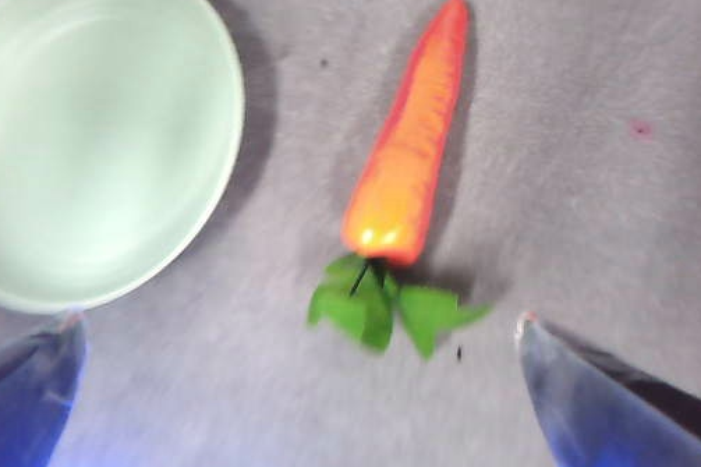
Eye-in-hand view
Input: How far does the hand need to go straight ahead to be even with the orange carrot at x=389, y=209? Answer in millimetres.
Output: 145 mm along the approach axis.
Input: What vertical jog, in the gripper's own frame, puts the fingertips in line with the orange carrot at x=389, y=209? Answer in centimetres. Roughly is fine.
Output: Go 3 cm down.
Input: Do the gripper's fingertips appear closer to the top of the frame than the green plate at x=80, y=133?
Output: No.
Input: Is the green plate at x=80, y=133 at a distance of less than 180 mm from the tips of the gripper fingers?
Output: no
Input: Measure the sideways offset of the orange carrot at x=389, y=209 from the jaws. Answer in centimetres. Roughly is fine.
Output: It comes to 4 cm right.
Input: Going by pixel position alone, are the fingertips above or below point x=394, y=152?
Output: In the camera image, the fingertips are below point x=394, y=152.
